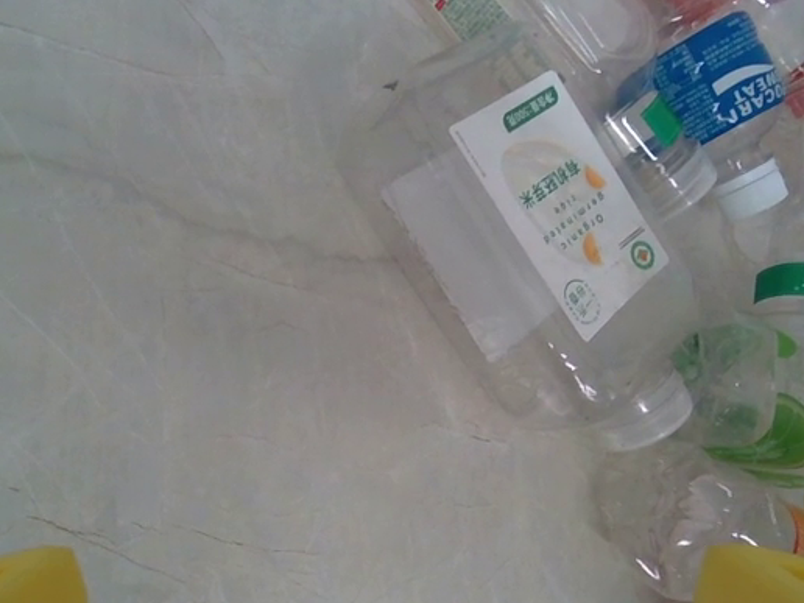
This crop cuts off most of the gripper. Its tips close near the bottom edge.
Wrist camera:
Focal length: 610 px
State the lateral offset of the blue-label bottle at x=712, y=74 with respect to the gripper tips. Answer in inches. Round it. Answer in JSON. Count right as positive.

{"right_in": 6}

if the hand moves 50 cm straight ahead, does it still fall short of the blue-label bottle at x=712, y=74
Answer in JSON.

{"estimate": false}

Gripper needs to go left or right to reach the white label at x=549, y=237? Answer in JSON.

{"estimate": "right"}

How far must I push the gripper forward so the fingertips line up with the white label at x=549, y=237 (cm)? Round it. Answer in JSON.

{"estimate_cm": 14}

